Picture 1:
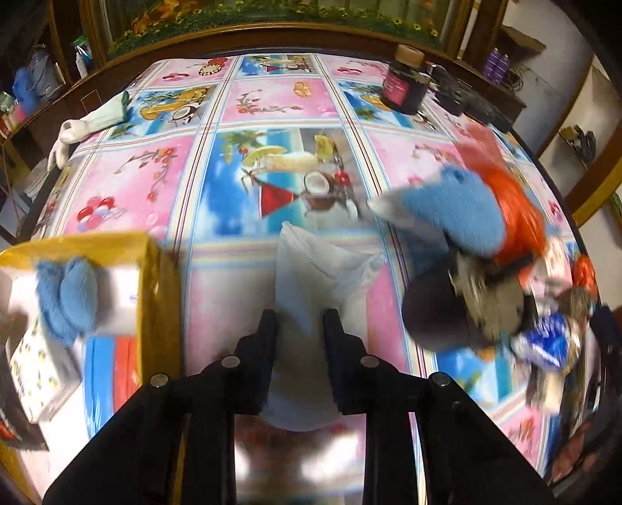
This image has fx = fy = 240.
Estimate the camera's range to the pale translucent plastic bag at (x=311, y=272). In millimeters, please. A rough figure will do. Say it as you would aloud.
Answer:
one hundred thirty-nine millimetres
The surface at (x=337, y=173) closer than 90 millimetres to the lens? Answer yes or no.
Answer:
no
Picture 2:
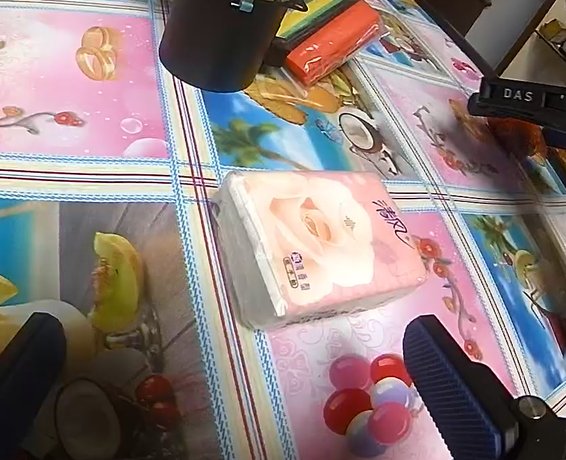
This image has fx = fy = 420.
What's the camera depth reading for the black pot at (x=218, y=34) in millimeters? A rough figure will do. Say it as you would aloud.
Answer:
one hundred eighty-one millimetres
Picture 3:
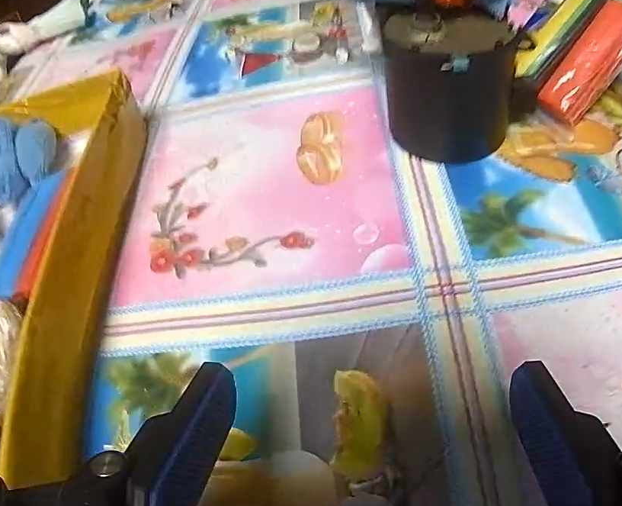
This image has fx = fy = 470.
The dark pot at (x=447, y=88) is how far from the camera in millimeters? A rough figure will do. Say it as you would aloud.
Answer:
one hundred seventy millimetres
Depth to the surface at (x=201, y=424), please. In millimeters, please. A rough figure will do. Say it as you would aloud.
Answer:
ninety-five millimetres
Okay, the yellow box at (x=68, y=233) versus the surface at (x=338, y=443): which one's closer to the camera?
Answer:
the surface at (x=338, y=443)
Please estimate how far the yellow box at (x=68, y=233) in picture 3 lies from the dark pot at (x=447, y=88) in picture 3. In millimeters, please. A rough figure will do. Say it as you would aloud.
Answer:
one hundred fifty-eight millimetres
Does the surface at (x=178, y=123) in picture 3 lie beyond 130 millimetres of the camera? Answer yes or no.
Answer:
yes
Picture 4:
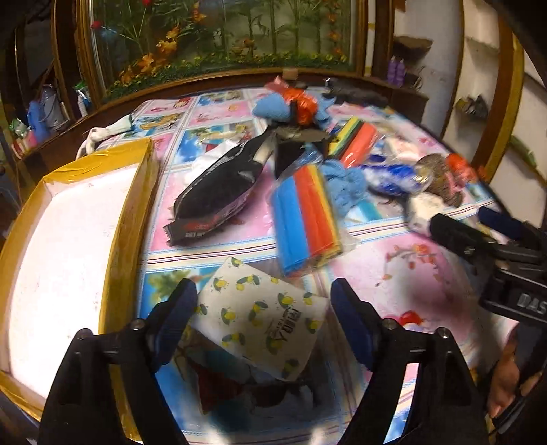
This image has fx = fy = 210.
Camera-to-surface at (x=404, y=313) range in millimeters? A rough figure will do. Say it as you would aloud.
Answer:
one hundred twenty-four millimetres
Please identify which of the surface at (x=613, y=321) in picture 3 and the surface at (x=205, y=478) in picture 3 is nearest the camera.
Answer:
the surface at (x=205, y=478) in picture 3
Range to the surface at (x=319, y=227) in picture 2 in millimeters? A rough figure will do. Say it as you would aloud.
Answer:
one hundred forty-five millimetres
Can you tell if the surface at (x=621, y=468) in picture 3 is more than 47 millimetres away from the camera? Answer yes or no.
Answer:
yes
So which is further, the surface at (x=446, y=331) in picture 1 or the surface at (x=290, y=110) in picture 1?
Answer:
the surface at (x=290, y=110) in picture 1
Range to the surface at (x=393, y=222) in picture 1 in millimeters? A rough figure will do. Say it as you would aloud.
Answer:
one hundred sixty-two millimetres
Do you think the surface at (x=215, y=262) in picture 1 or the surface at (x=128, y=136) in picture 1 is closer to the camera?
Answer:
the surface at (x=215, y=262) in picture 1
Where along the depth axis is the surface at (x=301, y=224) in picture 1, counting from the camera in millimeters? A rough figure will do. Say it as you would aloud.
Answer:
one hundred sixty millimetres
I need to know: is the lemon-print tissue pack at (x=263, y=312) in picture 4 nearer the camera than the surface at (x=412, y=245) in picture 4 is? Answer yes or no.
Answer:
yes
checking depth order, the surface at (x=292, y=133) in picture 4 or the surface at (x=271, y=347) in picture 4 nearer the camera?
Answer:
the surface at (x=271, y=347) in picture 4
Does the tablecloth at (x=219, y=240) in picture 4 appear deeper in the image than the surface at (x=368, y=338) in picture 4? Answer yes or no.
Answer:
yes
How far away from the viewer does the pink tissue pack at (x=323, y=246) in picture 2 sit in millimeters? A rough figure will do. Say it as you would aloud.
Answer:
one hundred forty-one millimetres
